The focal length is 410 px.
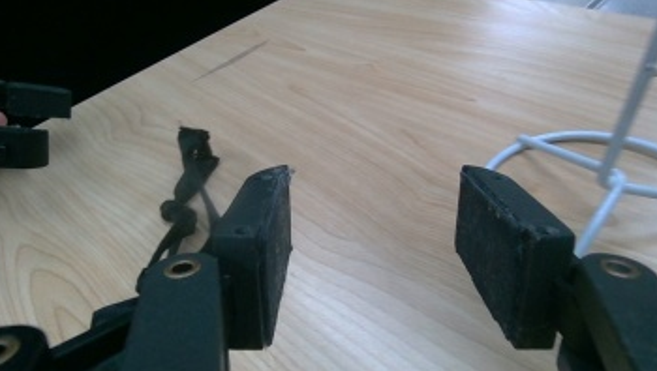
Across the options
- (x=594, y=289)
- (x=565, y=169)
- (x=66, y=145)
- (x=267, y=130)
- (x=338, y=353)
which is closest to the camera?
(x=594, y=289)

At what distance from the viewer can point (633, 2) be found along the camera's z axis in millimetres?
1649

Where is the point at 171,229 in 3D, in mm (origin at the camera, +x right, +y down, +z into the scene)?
(-89, 25, 236)

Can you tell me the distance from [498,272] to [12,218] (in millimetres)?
325

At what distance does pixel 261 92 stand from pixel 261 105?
20 mm

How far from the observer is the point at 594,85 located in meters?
0.287

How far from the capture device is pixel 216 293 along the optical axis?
6.4 cm

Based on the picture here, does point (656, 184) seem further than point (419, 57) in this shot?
No

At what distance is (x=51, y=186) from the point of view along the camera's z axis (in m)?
0.305

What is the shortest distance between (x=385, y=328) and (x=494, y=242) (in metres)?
0.119

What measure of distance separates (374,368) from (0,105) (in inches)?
12.60

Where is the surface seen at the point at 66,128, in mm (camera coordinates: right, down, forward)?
(-227, -50, 360)

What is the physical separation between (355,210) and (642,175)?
0.164m

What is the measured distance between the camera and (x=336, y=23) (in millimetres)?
426

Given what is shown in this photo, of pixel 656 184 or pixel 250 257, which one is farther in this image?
pixel 656 184

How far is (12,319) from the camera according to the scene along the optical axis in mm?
225

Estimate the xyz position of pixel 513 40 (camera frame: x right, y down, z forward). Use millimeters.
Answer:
(162, -128, 348)

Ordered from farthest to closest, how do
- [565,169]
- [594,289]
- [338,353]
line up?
[565,169] → [338,353] → [594,289]

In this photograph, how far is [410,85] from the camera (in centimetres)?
32.2

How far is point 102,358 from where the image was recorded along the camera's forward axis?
0.065 meters

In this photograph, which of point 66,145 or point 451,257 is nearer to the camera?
point 451,257

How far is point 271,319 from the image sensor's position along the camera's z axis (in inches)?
3.07

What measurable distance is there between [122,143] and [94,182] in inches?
1.74
